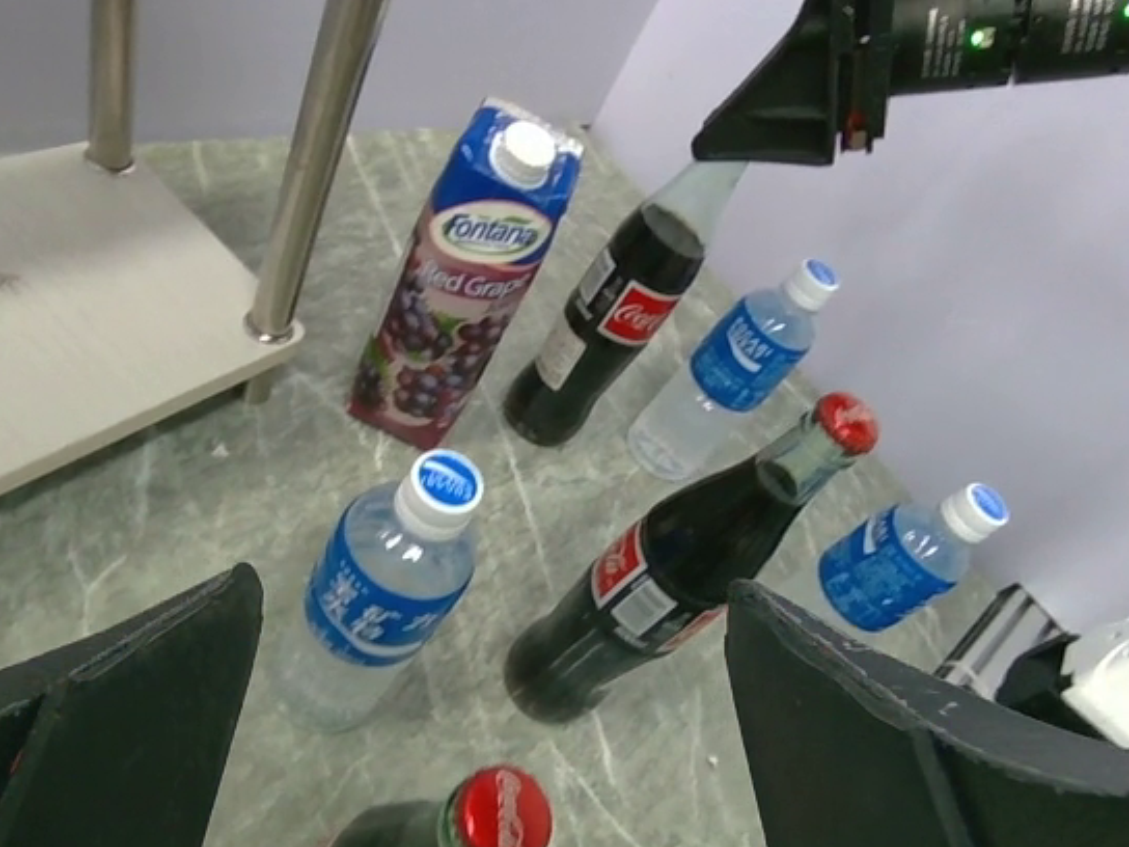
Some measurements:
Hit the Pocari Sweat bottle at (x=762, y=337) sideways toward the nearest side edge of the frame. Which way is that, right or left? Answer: Right.
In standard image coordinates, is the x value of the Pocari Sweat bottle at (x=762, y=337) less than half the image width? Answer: No.
